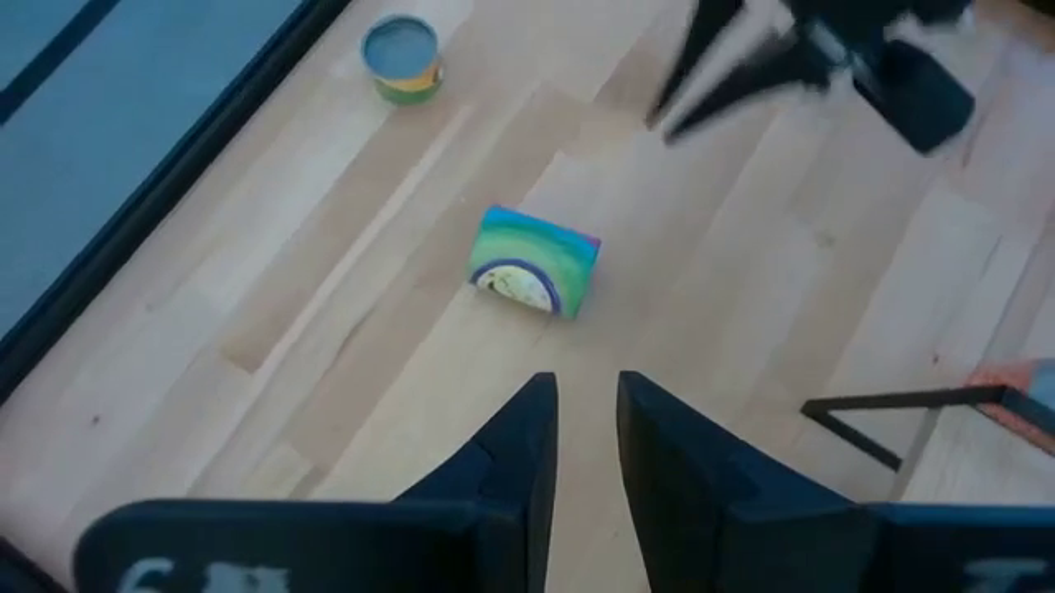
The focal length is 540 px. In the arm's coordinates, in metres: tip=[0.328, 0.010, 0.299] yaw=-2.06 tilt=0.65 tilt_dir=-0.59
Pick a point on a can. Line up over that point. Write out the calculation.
Can: at (401, 42)
Spot straight below the gripper: (517, 446)
Error right in the picture: about -0.102 m
Error up in the picture: about 0.328 m
Picture right, in the arm's axes = (cos(yaw), sin(yaw)) = (cos(-2.06), sin(-2.06)) = (-0.470, -0.883)
Picture up, in the arm's axes = (-sin(yaw), cos(yaw)) = (0.883, -0.470)
Move = error right * picture right + error up * picture up = -0.102 * (-0.470, -0.883) + 0.328 * (0.883, -0.470) = (0.338, -0.064) m
Goal = tip + move = (0.328, 0.010) + (0.338, -0.064) = (0.666, -0.054) m
Length of the move = sqrt(0.338^2 + (-0.064)^2) = 0.344 m
Lined up to begin with (within 0.02 m)? 0.344 >= 0.02, so no
